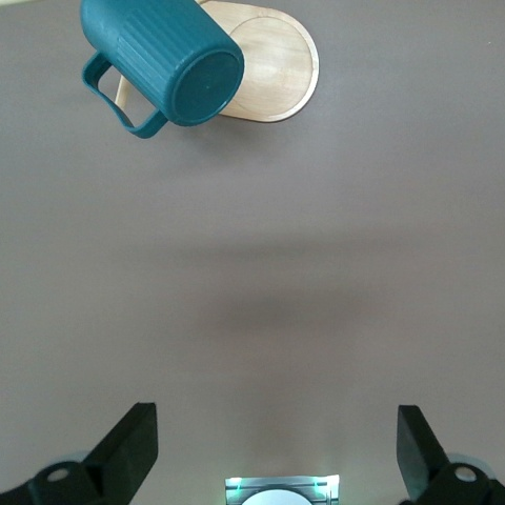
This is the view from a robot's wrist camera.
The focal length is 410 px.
In the direction the gripper is pointing, how far off is the handle at pixel (97, 65), in mm?
Answer: Roughly 176 millimeters.
Compute the depth of the cup at pixel (165, 44) in camera coordinates. I need it in mm.
Answer: Roughly 279 millimeters.
left/right + up/down from the tool axis to the handle at pixel (97, 65)
I need it in mm.
Answer: Left: 156 millimeters, up: 200 millimeters.
